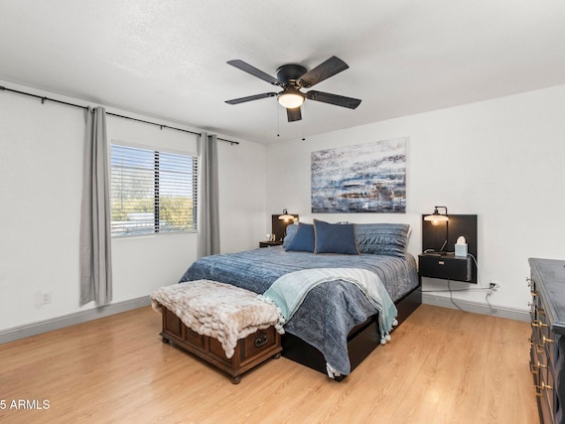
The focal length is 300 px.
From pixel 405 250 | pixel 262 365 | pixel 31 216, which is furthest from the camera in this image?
pixel 405 250

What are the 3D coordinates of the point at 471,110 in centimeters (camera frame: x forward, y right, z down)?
(337, 221, -118)

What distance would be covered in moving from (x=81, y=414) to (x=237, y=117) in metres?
3.31

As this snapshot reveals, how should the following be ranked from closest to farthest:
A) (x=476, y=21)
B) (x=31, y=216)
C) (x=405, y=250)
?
(x=476, y=21) → (x=31, y=216) → (x=405, y=250)

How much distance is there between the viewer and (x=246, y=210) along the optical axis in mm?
5289

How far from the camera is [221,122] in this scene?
166 inches

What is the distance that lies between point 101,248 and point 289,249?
7.18ft

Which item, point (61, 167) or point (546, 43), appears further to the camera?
point (61, 167)

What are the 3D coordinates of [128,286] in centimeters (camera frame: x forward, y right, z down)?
(378, -190, 92)

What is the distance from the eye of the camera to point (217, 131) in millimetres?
4697

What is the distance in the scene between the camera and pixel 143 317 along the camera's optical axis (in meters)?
3.52

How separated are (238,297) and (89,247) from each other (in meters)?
2.05

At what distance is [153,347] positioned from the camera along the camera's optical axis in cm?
274

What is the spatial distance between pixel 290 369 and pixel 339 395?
18.1 inches

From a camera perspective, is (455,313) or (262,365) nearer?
(262,365)

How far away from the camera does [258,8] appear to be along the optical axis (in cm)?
183

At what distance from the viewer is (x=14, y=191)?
300cm

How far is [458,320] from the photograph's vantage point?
3163 mm

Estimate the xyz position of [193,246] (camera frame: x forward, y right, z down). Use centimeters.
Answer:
(448, -132, 52)

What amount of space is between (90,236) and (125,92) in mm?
1619

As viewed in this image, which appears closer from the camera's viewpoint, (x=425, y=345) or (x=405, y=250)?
(x=425, y=345)

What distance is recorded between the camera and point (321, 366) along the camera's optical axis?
221cm

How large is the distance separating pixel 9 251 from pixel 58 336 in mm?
937
